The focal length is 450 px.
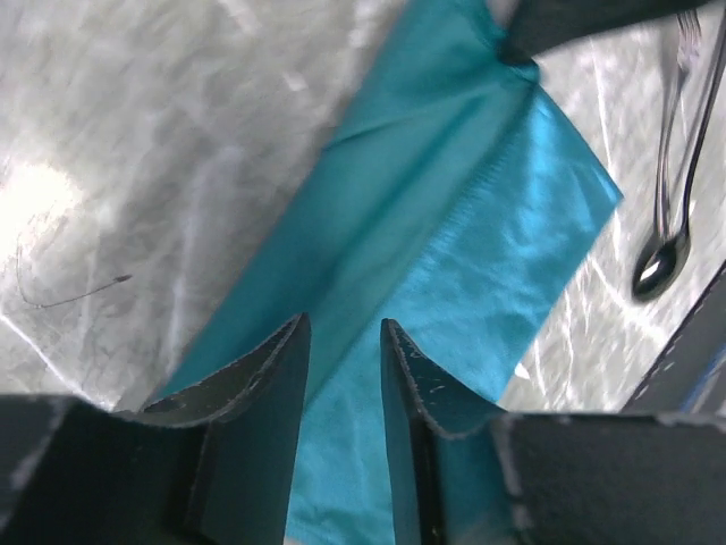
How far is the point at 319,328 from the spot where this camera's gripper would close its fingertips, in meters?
0.043

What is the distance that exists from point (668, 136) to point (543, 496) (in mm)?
326

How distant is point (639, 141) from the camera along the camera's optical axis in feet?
0.875

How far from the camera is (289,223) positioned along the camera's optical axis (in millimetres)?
177

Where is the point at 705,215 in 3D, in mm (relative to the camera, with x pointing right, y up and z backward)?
(249, 43, -317)

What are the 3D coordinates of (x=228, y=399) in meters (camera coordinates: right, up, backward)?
(-0.024, -0.022, -0.080)

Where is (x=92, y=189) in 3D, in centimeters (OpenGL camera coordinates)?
(-8.8, 2.8, -14.4)

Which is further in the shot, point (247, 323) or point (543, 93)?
point (543, 93)

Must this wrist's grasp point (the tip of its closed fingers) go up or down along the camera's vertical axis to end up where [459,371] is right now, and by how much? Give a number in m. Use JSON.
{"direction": "down", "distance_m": 0.032}

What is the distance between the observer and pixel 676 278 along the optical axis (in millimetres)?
317

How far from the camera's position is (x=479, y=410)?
3.01 inches

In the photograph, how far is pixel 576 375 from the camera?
0.285 meters

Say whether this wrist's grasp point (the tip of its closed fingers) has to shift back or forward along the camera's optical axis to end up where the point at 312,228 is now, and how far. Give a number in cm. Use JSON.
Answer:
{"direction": "forward", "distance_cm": 3.1}

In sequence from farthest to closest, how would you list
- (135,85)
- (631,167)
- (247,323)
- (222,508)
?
(631,167) > (247,323) > (135,85) > (222,508)

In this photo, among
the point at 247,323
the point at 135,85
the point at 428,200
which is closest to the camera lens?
the point at 135,85

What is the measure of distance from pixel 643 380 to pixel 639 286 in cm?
8.0

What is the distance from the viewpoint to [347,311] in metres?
0.193

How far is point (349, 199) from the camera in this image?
185mm

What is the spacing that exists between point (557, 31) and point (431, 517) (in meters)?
0.194

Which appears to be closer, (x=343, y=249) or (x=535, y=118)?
(x=343, y=249)

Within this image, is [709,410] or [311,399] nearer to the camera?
[311,399]

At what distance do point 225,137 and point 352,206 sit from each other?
0.184ft

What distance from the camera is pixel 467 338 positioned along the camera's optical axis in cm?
22.8

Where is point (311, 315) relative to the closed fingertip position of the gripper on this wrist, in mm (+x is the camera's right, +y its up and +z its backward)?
(-15, 1, -39)

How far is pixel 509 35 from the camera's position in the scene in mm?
188

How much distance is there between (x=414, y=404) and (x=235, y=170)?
0.119m

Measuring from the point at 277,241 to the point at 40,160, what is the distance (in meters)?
0.080
